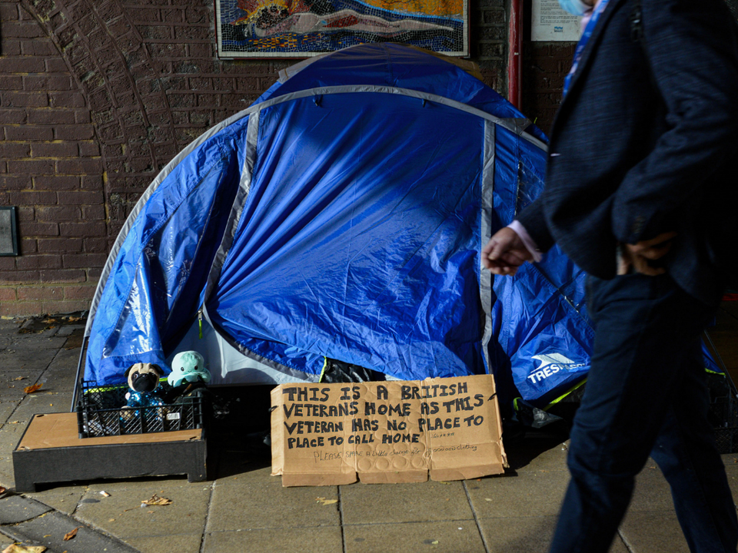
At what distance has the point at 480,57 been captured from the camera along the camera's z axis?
539cm

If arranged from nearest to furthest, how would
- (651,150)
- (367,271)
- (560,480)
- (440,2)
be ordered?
(651,150), (560,480), (367,271), (440,2)

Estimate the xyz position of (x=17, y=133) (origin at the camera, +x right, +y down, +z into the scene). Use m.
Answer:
(-2.41, -0.98, 5.33)

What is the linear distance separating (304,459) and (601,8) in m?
1.96

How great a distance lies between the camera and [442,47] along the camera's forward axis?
5302mm

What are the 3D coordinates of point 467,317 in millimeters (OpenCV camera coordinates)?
(424, 178, 3234)

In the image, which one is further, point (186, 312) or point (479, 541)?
point (186, 312)

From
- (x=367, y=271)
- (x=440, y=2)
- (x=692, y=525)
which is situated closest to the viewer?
(x=692, y=525)

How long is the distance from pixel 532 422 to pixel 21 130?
4127 millimetres

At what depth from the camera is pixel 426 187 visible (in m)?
3.38

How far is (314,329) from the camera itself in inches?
128

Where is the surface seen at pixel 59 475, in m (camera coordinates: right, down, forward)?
(-1.12, 0.72, 2.82)

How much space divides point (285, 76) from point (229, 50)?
5.24 feet

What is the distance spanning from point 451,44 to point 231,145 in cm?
245

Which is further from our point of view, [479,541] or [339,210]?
[339,210]

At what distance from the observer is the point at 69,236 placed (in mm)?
5452

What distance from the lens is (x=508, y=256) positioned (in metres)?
1.65

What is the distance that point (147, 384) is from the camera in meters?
2.98

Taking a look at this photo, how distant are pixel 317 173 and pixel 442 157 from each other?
568 millimetres

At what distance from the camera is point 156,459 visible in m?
2.82

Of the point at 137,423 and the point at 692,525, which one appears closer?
the point at 692,525

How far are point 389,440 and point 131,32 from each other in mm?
3682

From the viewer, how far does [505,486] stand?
9.07 ft
